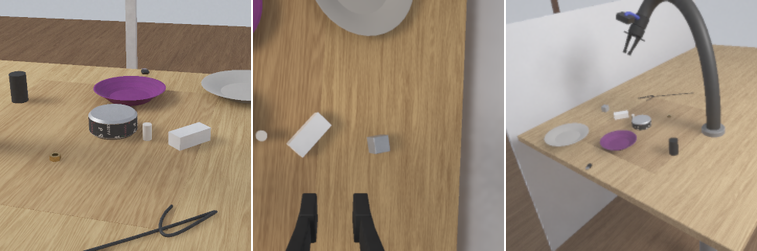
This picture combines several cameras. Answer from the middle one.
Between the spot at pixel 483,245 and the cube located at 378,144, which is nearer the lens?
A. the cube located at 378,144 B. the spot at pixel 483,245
A

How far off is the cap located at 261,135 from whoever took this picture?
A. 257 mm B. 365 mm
B

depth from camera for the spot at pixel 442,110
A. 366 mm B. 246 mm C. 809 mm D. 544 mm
D

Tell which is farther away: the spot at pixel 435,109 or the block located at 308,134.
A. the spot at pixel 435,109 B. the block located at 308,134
A

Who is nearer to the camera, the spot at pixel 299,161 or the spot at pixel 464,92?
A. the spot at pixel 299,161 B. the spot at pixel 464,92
A

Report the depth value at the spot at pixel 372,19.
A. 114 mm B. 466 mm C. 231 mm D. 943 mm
B

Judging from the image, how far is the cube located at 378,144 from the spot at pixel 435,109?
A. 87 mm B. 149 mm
B

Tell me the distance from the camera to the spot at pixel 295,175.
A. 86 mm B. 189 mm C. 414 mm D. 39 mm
C

